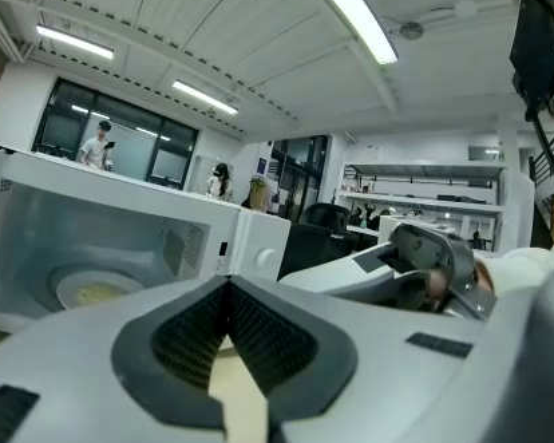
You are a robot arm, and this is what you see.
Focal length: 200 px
- what is distance of the plate at (97, 291) to the camera
- ~0.8 ft
- 30 ft — is the spot at (225, 141) closer than that to the camera? Yes or no?
- yes
- Work out how far the spot at (308, 186) is from the camera's viewpoint.
- ~15.8 ft
- Give me the range from the camera to the spot at (62, 119).
- ~6.9 ft
